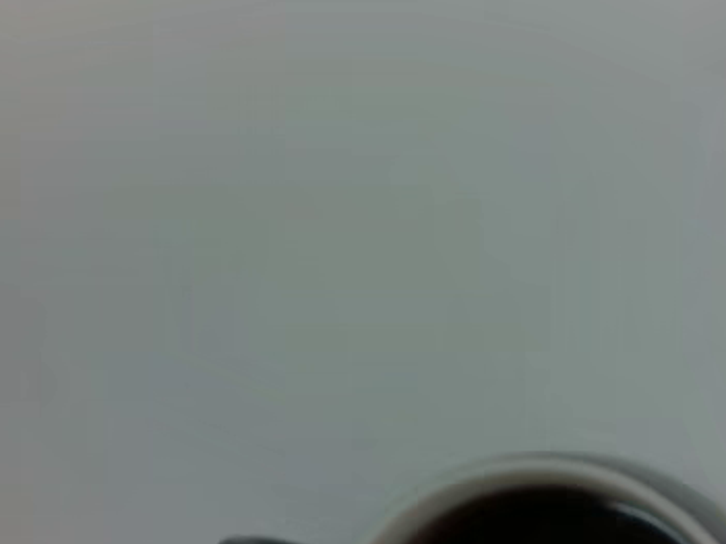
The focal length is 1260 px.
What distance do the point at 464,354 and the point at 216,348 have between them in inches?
2.74

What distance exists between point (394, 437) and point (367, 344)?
0.026 meters

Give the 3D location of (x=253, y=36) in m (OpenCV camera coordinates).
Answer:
(-0.032, -0.068, 0.367)

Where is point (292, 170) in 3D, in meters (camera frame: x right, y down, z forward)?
(-0.020, -0.028, 0.354)

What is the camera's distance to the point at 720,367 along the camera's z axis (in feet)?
1.015

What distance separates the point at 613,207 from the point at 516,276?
1.16 inches

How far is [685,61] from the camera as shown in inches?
13.01

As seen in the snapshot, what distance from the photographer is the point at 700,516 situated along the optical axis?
302mm

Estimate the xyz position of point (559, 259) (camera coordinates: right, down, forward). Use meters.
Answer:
(0.050, -0.003, 0.326)

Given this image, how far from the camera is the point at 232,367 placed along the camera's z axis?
34.4cm

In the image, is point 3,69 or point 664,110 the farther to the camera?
point 3,69

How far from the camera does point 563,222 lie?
1.078 ft

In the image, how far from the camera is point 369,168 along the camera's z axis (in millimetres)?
347

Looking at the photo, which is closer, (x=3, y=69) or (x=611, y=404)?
(x=611, y=404)

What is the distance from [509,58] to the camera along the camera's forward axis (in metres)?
0.344

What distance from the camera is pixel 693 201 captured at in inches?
12.64

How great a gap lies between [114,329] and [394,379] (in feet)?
0.277

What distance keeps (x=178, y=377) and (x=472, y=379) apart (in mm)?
83

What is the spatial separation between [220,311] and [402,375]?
0.184 ft

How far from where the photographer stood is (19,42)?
1.282 feet
